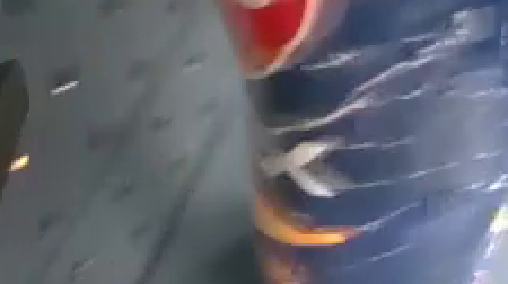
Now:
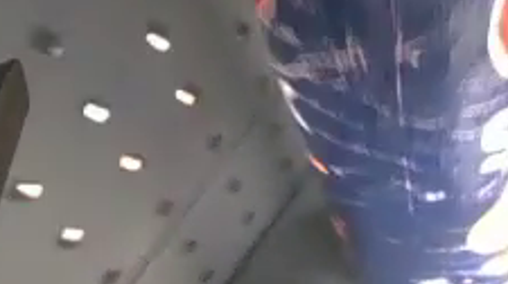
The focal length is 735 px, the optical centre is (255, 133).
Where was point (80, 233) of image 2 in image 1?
out of view
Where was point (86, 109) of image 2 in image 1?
out of view
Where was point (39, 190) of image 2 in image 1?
out of view
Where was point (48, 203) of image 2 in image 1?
out of view
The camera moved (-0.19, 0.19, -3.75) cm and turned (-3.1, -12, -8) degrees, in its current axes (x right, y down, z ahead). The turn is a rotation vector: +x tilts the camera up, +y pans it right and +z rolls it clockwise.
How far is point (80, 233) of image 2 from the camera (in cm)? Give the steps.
Match in image 1: out of view, so can't triangulate
Depth by eye ~ 18.6 cm
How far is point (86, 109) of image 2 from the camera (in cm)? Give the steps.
Match in image 1: out of view, so can't triangulate
Depth by eye ~ 17.0 cm
